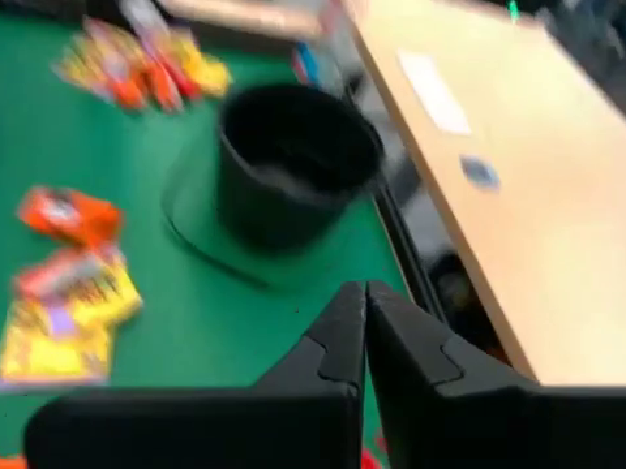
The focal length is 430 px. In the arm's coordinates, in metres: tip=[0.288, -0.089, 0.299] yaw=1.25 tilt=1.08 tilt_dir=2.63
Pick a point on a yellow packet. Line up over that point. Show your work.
Yellow packet: at (42, 360)
Going straight down, the gripper lands: below the image
Error right in the image ≈ -0.141 m
Error up in the image ≈ 0.080 m
Image right, in the arm's axes = (cos(yaw), sin(yaw)) = (cos(1.25), sin(1.25)) = (0.315, 0.949)
Image up, in the arm's axes = (-sin(yaw), cos(yaw)) = (-0.949, 0.315)
Move = error right × image right + error up × image up = -0.141 × (0.315, 0.949) + 0.080 × (-0.949, 0.315) = (-0.120, -0.109) m
Goal = tip + move = (0.288, -0.089) + (-0.120, -0.109) = (0.168, -0.198) m
Distance to move = √((-0.120)² + (-0.109)²) = 0.162 m
Lined up before moving (within 0.02 m)? 0.162 ≥ 0.02, so no
